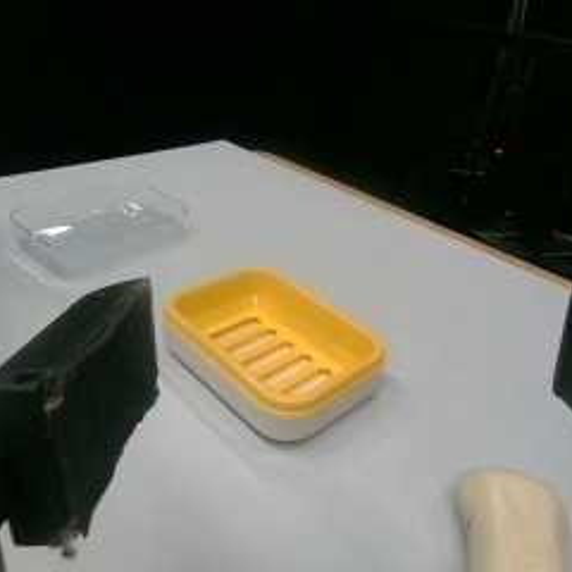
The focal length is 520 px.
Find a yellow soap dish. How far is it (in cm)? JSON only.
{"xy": [284, 358], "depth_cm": 33.3}
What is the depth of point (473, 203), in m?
2.09
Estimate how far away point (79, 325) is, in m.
0.07
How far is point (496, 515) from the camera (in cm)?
22.8
